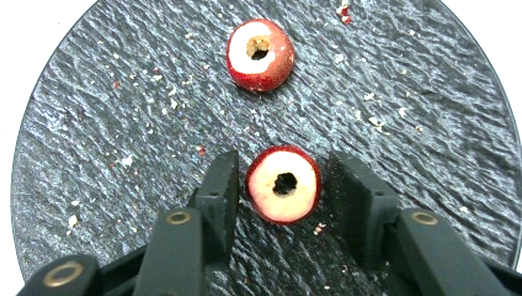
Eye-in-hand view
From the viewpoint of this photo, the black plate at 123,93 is 13.1cm away.
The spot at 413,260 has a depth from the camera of 5.5cm.
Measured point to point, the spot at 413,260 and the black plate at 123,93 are 13.4cm apart.
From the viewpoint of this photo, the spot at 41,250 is 11.7cm away.
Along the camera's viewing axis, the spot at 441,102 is 10.9cm out.
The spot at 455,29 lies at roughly 10.7cm from the camera.
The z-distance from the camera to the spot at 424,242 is 5.5cm.
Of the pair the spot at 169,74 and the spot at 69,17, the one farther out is the spot at 69,17.
